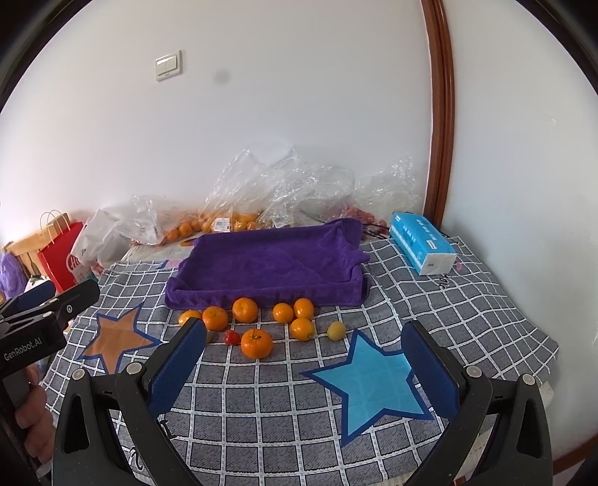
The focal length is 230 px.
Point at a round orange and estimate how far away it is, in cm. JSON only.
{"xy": [243, 307], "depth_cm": 33.6}
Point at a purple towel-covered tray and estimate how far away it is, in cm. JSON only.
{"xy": [271, 267], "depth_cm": 45.7}
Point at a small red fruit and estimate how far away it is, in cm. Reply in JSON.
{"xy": [231, 336], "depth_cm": 30.1}
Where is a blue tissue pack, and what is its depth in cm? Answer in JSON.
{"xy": [424, 247], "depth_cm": 38.9}
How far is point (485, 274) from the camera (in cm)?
40.8
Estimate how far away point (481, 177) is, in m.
0.441
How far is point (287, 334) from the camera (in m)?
0.326
